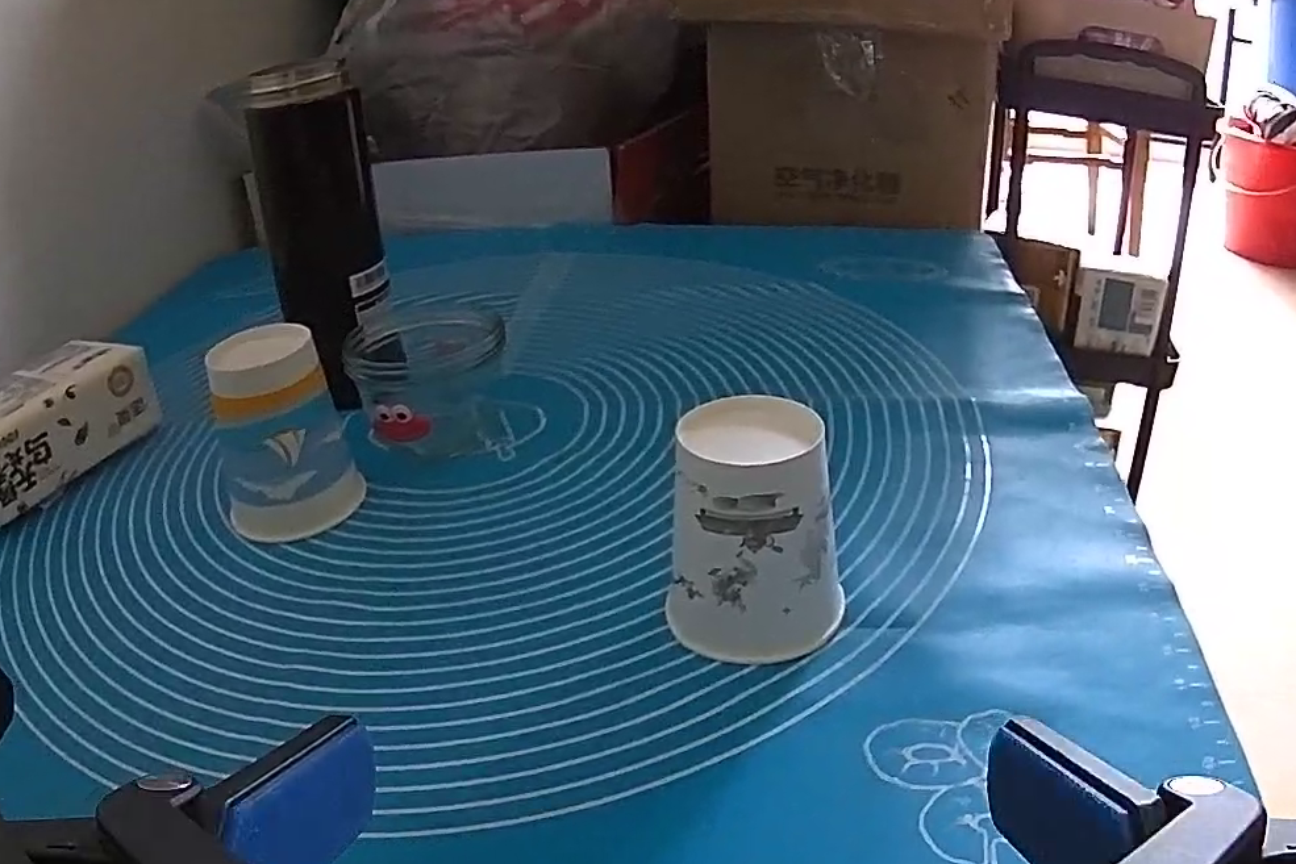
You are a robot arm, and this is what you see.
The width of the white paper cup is 0.055 m.
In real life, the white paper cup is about 0.096 m long.
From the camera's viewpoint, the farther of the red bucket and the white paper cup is the red bucket.
